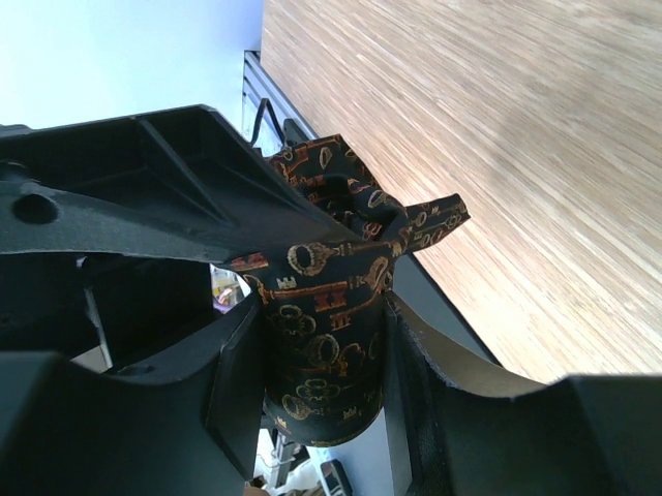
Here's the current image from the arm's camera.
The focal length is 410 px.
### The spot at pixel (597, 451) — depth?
1.2 in.

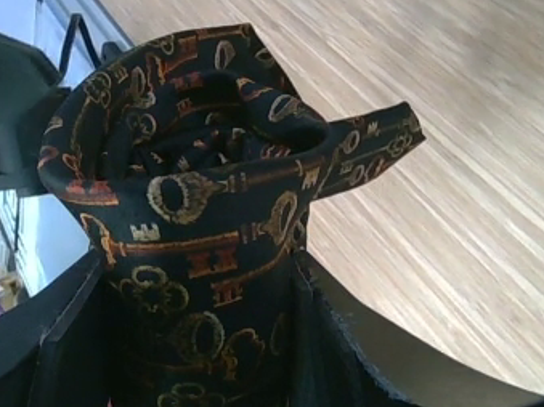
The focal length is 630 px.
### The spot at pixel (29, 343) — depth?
3.3 in.

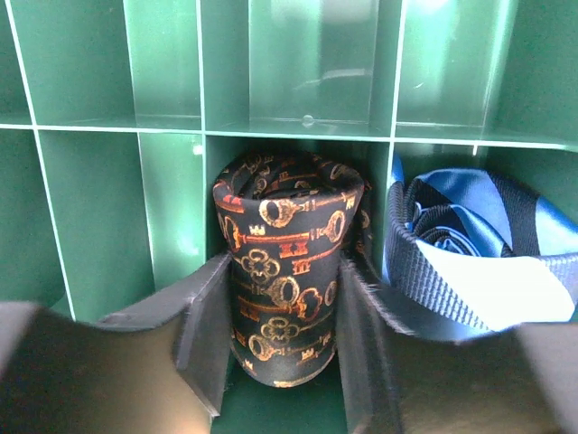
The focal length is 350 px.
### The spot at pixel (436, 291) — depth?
3.7 in.

